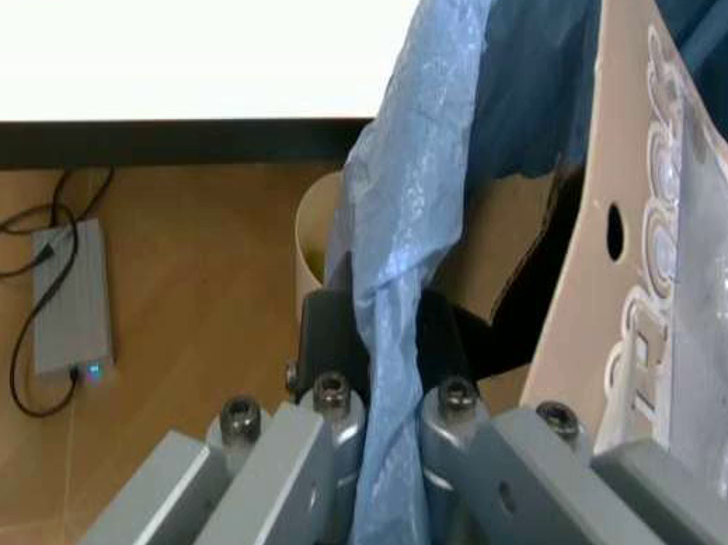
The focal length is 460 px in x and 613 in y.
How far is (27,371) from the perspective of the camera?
2.699ft

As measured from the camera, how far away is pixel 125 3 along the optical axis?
205 mm

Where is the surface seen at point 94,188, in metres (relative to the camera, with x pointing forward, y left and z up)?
(1.005, 0.620, 0.146)

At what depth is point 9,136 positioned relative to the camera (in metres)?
0.199

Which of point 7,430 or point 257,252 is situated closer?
point 7,430

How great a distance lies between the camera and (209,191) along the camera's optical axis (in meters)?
1.078

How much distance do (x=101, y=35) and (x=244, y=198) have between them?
36.11 inches

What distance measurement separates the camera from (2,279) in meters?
0.877

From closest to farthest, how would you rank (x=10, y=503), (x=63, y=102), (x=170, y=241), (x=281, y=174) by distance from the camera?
1. (x=63, y=102)
2. (x=10, y=503)
3. (x=170, y=241)
4. (x=281, y=174)

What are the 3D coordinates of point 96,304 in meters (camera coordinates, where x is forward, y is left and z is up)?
(0.866, 0.532, -0.048)

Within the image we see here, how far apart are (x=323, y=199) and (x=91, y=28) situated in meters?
0.703

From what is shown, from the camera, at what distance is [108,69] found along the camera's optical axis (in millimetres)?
189

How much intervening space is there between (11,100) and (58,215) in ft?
3.047

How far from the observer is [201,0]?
0.215 m

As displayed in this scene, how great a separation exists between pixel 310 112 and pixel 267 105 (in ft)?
0.068

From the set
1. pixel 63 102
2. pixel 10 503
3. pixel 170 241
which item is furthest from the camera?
pixel 170 241

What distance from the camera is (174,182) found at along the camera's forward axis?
1062 mm

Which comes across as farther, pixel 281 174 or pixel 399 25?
pixel 281 174

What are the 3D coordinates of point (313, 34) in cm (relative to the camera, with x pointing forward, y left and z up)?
(22.2, 2.5, 8.7)

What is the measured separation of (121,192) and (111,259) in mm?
137

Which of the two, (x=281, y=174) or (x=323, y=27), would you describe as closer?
(x=323, y=27)

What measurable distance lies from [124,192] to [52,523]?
21.33 inches

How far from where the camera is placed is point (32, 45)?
0.609 feet
